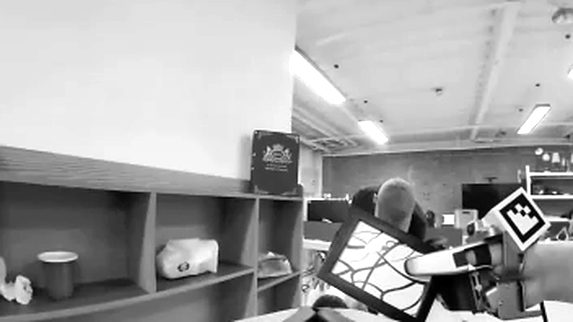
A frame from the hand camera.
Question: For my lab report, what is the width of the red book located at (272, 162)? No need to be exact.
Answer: about 163 millimetres

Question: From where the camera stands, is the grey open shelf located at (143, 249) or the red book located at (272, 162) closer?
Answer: the grey open shelf

